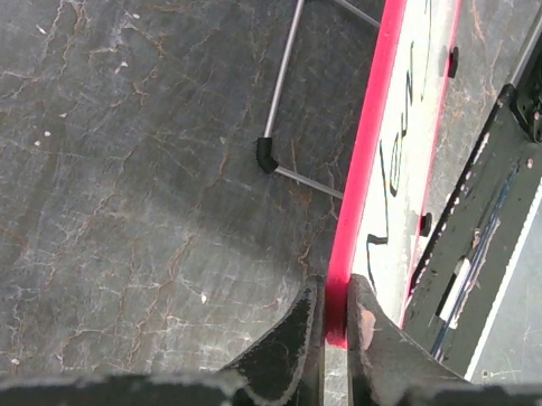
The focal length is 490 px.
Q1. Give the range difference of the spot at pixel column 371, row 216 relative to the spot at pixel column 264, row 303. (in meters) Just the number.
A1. -0.198

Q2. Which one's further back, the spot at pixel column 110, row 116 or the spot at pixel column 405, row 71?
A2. spot at pixel column 110, row 116

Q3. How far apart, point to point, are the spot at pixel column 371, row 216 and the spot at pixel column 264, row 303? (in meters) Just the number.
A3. 0.212

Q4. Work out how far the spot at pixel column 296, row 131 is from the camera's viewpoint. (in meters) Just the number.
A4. 0.368

